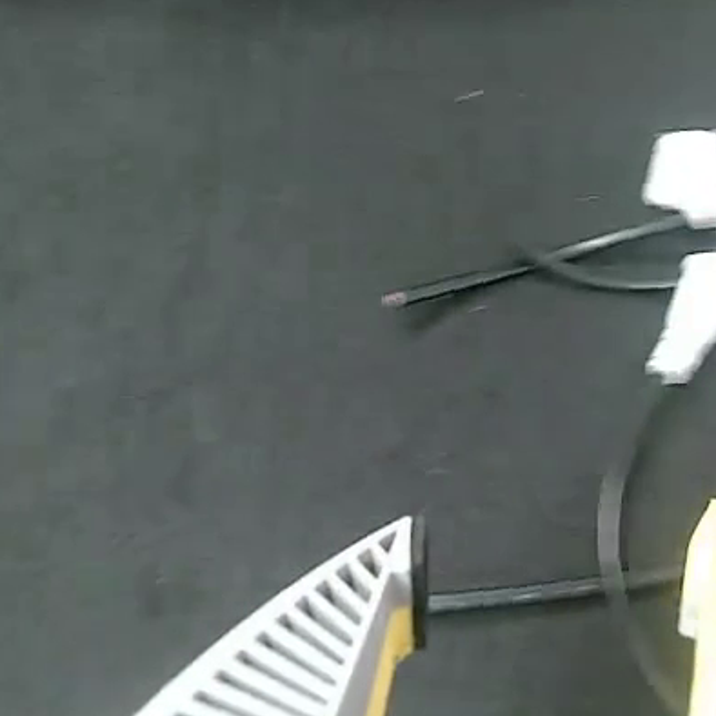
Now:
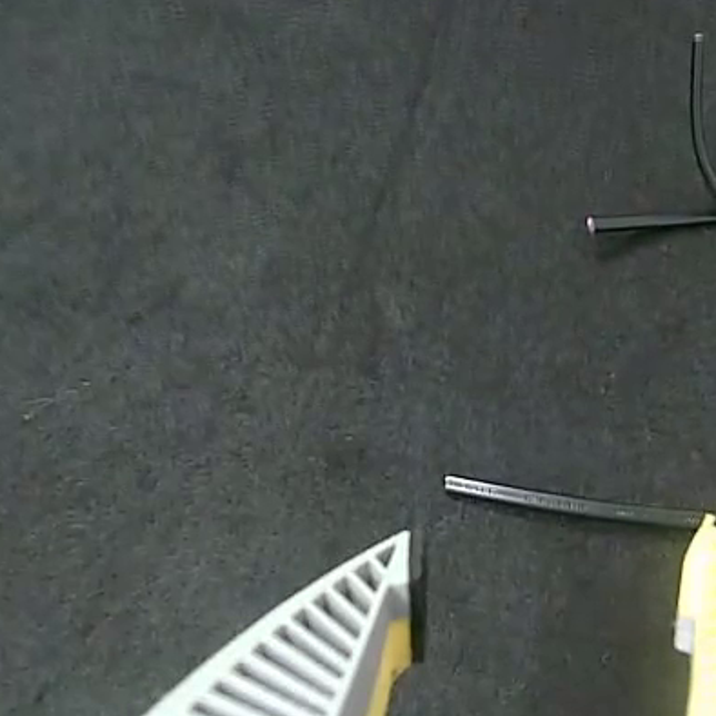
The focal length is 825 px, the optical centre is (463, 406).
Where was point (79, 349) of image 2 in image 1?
out of view
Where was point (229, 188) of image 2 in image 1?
[8, 321]
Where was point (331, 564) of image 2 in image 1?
hidden
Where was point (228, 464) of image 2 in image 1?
[32, 630]
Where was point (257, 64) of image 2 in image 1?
[27, 184]
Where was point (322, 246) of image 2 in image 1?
[115, 368]
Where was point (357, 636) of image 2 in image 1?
on the gripper
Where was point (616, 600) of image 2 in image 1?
[468, 696]
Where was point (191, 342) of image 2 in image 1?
out of view
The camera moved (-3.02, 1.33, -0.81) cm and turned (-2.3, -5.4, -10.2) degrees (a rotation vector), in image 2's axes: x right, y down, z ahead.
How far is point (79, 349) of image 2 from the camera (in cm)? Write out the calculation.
Match in image 1: out of view, so can't triangulate
Depth by eye ≈ 24.1 cm
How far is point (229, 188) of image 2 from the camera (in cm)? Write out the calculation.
Match in image 1: (8, 321)
Lens distortion: small
Without the rotation = (8, 321) rotated by (2.3, 5.4, 10.2) degrees = (126, 222)
Parallax in x = 126 − 229 = -103 px
Pixels from centre = 126 − 463 = -337 px
Depth = (focal length × move right − pixels from centre × move ahead) / parallax = (825 × (-3.02) − (-337) × (-0.81)) / (-103) = (-2491.5 − 272.97) / (-103) = -2764.47 / (-103) = 26.8 cm
